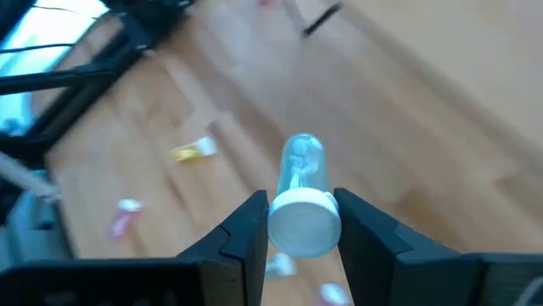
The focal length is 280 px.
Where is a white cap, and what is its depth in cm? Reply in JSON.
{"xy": [304, 222], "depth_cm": 8.8}
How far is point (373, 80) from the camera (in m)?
0.34
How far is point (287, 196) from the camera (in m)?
0.09
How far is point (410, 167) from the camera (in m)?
0.31
